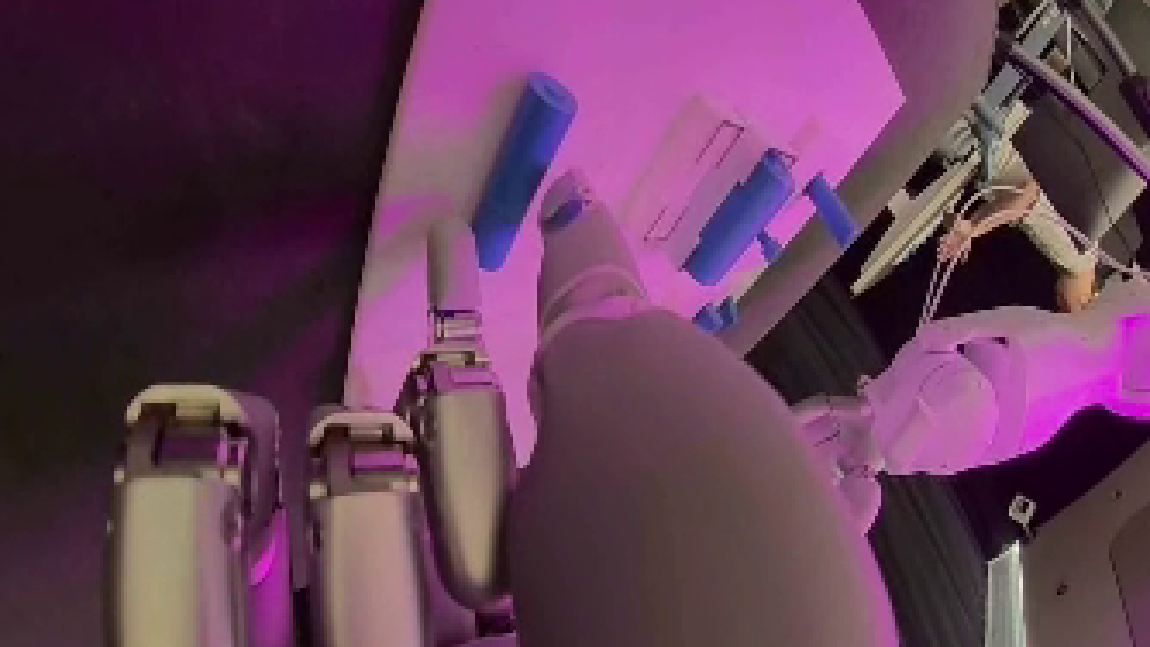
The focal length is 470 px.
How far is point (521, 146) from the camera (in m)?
0.115
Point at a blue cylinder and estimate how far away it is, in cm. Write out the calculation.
Position in the image: (738, 221)
Opposite edges: (694, 274), (786, 163)
Size in pixels = sqrt((786 - 694)^2 + (274 - 163)^2) = 144 px
Actual size: about 6.0 cm
Depth = focal length * actual size / size in pixels = 470 * 6.0 / 144 = 19.6 cm
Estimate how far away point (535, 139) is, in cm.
11.3
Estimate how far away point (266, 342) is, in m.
0.131
